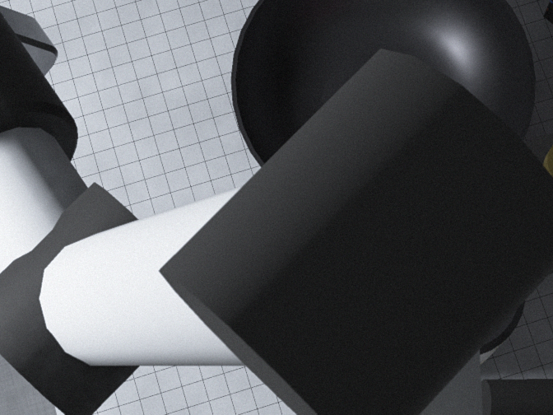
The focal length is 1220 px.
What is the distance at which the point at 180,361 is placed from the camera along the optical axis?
0.338 meters

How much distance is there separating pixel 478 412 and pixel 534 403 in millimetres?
277

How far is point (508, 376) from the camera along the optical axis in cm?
77.3

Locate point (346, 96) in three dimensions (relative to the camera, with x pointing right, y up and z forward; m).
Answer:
(0.014, 0.023, 0.252)

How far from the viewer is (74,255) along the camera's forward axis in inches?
15.79

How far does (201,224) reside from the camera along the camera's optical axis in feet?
0.966

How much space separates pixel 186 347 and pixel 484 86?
528mm

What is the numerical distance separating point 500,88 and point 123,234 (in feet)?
1.574

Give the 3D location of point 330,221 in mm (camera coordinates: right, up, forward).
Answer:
(10, -3, 233)

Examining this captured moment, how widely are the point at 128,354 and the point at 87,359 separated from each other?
52 mm

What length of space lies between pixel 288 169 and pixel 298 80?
1.901ft

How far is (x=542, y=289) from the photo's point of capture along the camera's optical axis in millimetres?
786

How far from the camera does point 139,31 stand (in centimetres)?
84.1

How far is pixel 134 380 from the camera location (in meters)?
0.780

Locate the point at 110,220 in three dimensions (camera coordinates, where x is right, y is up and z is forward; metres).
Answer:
(-0.058, -0.004, 0.429)

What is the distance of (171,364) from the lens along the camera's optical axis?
1.146ft

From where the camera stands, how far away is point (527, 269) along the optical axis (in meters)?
0.245
